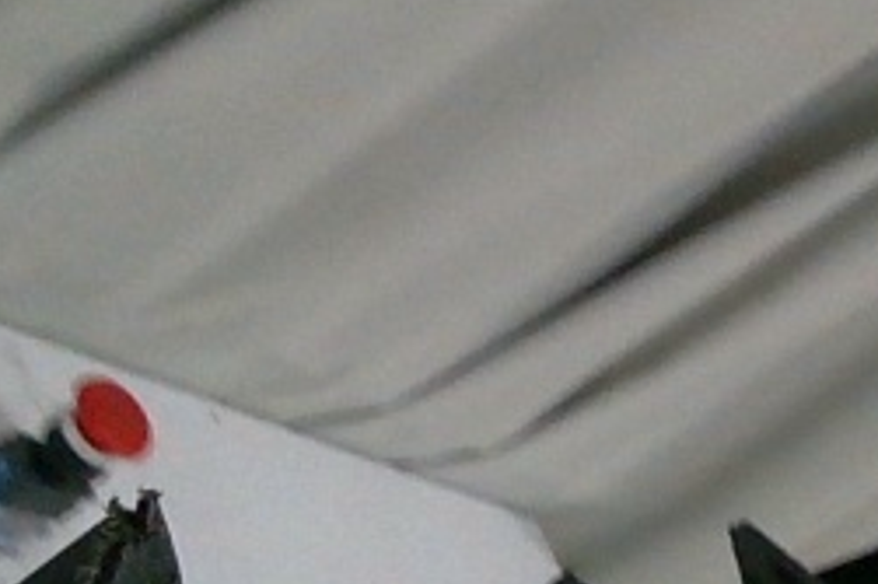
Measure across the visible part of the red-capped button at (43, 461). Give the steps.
Real span ≈ 3.7 cm
Edges: (22, 432), (78, 508)
Span in pixels = √((78 − 22)² + (508 − 432)²) = 94 px
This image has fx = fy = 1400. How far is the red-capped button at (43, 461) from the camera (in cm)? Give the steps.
Distance from the camera = focal length × real span / span in pixels = 1400 × 3.7 / 94 = 55.1 cm
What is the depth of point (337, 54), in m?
0.57
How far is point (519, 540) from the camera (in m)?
1.01
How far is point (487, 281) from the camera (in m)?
0.76
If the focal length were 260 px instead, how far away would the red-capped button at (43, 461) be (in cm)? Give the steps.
Distance from the camera = focal length × real span / span in pixels = 260 × 3.7 / 94 = 10.2 cm
